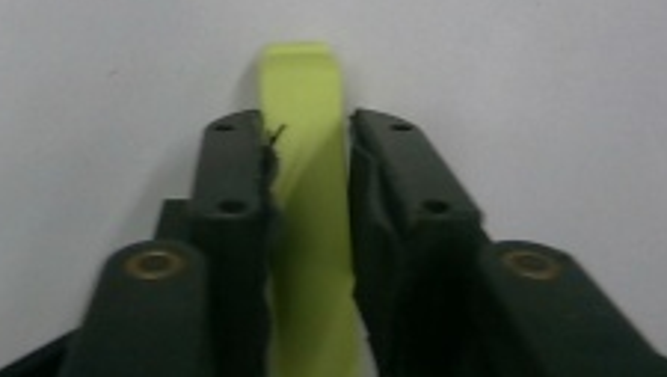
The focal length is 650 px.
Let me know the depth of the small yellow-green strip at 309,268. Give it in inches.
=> It's about 4 in away.
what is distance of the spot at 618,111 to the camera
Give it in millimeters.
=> Roughly 122 mm.
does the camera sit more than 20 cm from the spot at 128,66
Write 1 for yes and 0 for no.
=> 0
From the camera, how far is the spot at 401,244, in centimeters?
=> Depth: 7 cm.
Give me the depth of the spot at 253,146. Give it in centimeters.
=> Around 9 cm.
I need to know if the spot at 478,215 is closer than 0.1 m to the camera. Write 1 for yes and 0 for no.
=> 1
